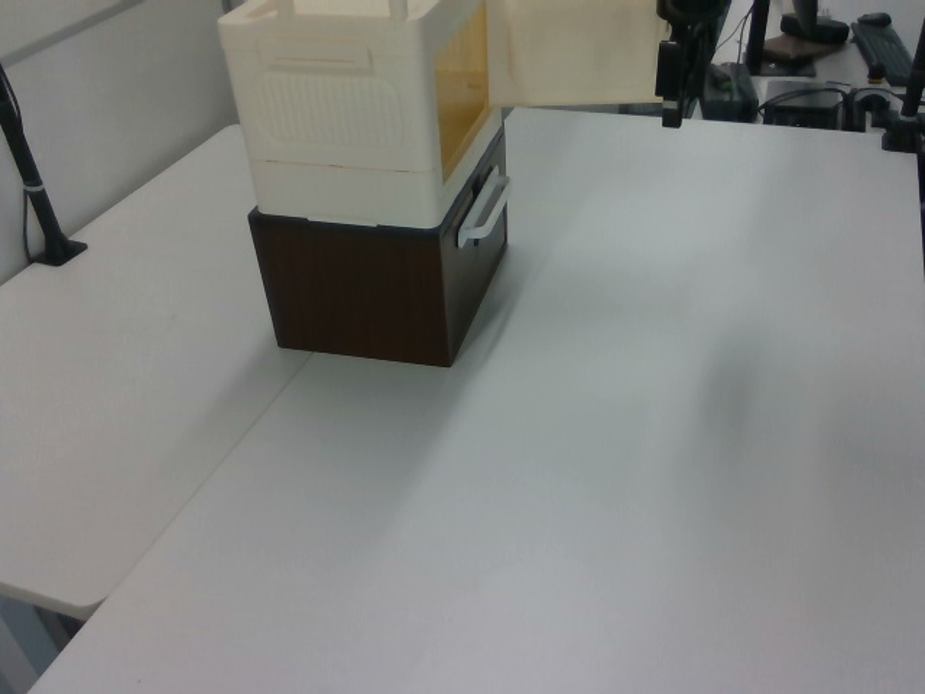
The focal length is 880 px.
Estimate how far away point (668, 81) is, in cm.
100.0
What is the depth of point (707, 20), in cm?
96.0
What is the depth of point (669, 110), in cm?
100.9
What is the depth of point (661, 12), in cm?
97.8
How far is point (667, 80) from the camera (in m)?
0.998
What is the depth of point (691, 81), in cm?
107.9
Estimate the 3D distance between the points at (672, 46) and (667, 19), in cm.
4.2
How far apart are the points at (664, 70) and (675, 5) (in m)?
0.069
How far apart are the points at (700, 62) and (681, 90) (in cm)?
9.9
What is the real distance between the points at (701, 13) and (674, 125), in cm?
12.3
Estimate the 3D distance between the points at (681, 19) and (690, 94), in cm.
14.3
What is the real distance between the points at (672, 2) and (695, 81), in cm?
14.2
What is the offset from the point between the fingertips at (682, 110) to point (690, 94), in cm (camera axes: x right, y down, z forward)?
1.6, -2.8, 3.0
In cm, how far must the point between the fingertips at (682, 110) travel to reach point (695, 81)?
4.8
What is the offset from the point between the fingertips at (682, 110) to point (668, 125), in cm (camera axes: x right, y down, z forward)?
-2.5, 2.6, -3.3
